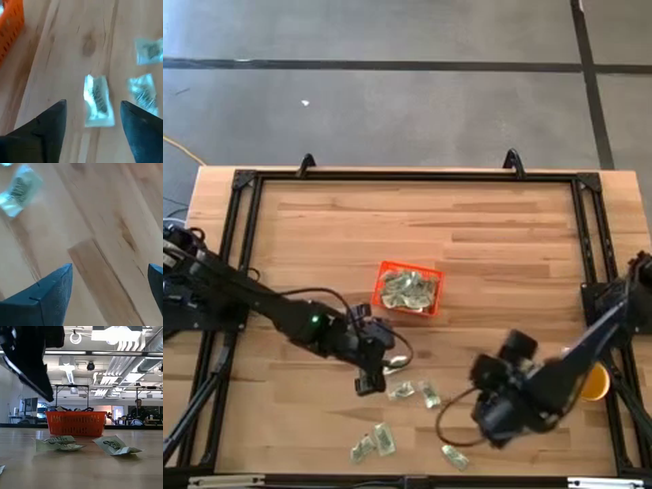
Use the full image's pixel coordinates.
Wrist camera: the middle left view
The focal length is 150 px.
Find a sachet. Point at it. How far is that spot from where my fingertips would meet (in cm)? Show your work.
Where the fingertips would meet: pixel (112, 269), depth ≈ 10.9 cm
Sachet: pixel (15, 190), depth ≈ 18.1 cm
Ahead = object depth - fingertip depth = 18.1 - 10.9 = 7.2 cm
Right of the fingertips ≈ -11.1 cm
Down from the fingertips ≈ -8.4 cm
Total distance = √(ahead² + right² + down²) = √(7.2² + (-11.1)² + (-8.4)²) = 15.7 cm
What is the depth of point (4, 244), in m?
0.175
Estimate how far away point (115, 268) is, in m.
0.201
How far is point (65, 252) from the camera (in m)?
0.189
